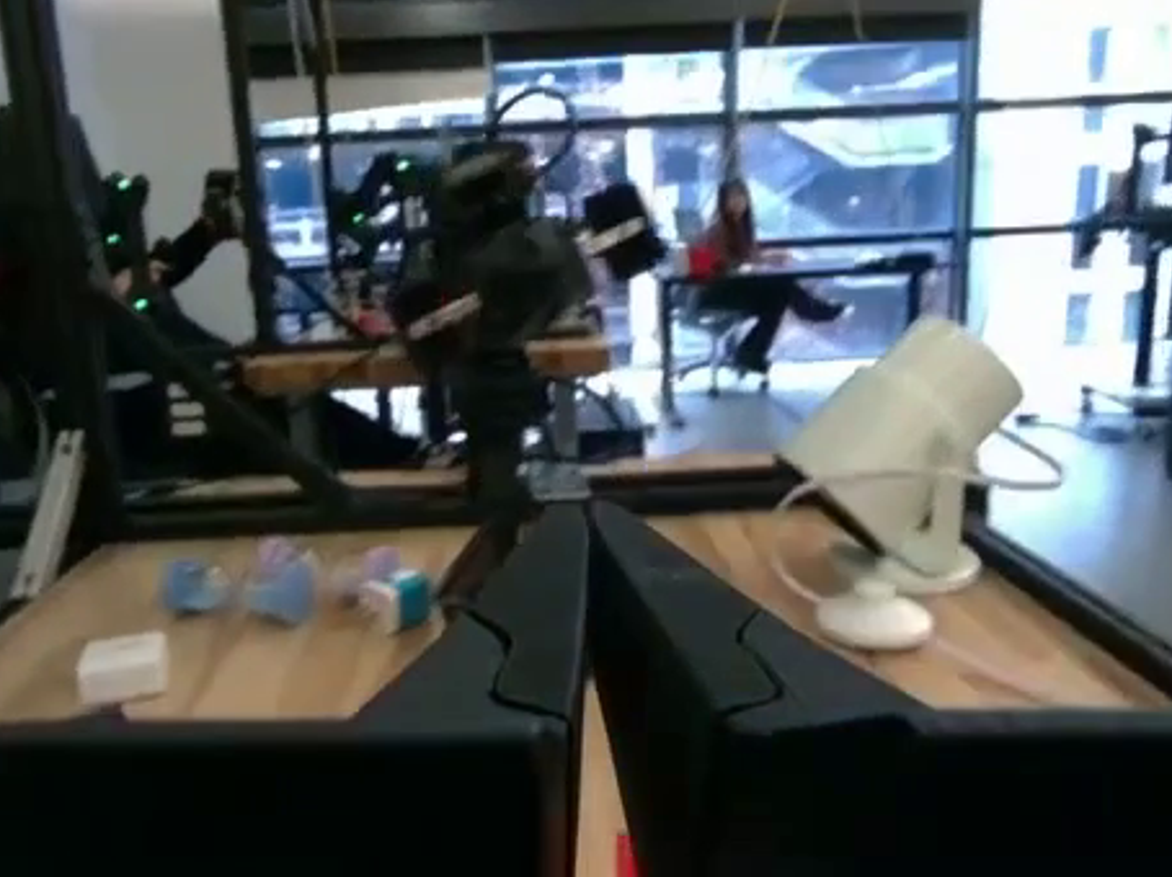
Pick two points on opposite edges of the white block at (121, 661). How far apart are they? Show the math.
Actual size: about 4.0 cm
Edges: (118, 637), (127, 700)
Apparent size = sqrt((127 - 118)^2 + (700 - 637)^2) = 64 px
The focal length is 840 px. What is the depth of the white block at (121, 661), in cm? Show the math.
Distance from the camera = focal length * actual size / apparent size = 840 * 4.0 / 64 = 52.5 cm
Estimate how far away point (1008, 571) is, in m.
0.584
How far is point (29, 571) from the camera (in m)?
0.664
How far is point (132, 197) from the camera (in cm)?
183.7
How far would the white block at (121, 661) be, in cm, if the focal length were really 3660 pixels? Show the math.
Distance from the camera = focal length * actual size / apparent size = 3660 * 4.0 / 64 = 228.8 cm
